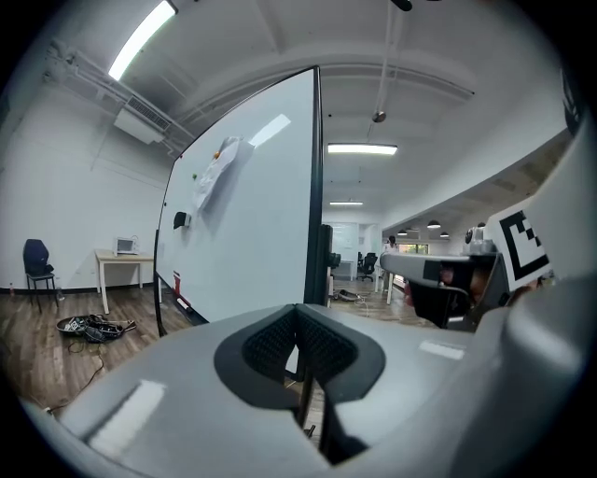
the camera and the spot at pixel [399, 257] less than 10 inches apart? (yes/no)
yes
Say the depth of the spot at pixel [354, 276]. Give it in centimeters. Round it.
The spot at pixel [354, 276] sits about 569 centimeters away.
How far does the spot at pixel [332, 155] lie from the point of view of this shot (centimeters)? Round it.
354 centimeters.
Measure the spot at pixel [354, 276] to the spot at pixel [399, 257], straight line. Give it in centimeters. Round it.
I'd say 629 centimeters.
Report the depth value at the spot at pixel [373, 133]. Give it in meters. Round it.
Somewhere near 2.51 meters.
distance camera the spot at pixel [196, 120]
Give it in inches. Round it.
Estimated at 83 inches.
